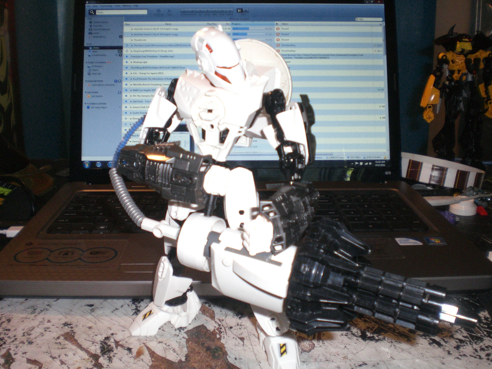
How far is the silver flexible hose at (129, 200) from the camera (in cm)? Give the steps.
Endpoints: (109, 170), (141, 224)
Real size ≈ 4.1 cm
Size in the image = √((141 - 109)² + (224 - 170)²) = 63 px
Focal length ≈ 540 px
Distance = focal length · real size / size in the image = 540 · 4.1 / 63 = 35.1 cm
